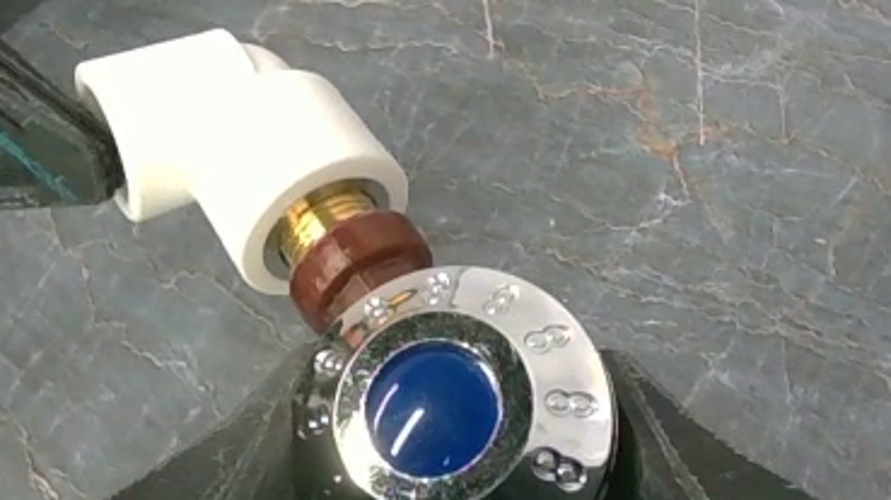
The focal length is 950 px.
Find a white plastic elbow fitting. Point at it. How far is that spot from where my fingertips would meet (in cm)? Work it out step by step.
Where the fingertips would meet: at (468, 371), depth ≈ 14.9 cm
White plastic elbow fitting: at (225, 129), depth ≈ 17.9 cm
Forward = object depth - fingertip depth = 17.9 - 14.9 = 3.0 cm
Right of the fingertips ≈ -4.7 cm
Down from the fingertips ≈ -4.2 cm
Distance = √(forward² + right² + down²) = √(3.0² + (-4.7)² + (-4.2)²) = 7.0 cm
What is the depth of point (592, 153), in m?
0.330
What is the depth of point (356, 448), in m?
0.123
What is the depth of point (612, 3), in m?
0.354
